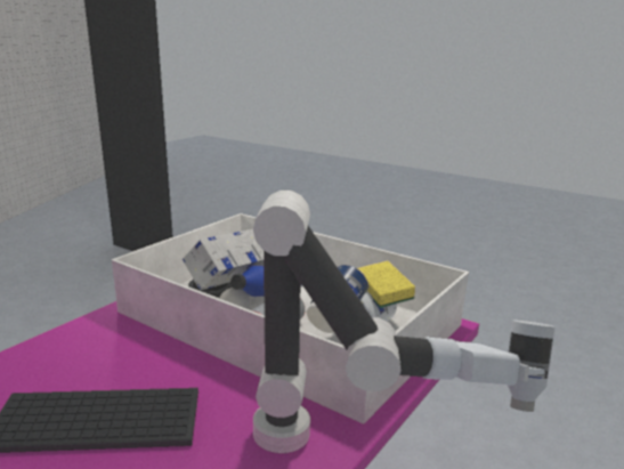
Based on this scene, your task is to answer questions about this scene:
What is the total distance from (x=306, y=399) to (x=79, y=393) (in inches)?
14.45

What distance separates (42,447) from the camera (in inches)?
29.96

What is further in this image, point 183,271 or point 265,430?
point 183,271

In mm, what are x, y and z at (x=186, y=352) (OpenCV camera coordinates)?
(-235, 220, 1030)

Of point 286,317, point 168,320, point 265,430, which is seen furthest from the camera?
point 168,320

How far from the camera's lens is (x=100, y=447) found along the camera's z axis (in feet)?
2.532

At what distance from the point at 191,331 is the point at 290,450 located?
1.148 feet

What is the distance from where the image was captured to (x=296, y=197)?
0.712 metres

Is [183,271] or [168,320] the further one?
[183,271]

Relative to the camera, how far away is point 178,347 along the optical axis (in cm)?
104.4

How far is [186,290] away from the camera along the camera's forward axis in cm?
101.6

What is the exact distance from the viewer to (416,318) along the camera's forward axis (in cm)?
94.3

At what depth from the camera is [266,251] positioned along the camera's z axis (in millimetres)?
685

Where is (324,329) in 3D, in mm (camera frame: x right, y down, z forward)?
(23, 170, 998)

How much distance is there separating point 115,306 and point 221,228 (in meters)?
0.327

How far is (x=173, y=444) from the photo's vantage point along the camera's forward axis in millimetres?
783

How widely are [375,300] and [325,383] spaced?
0.245m
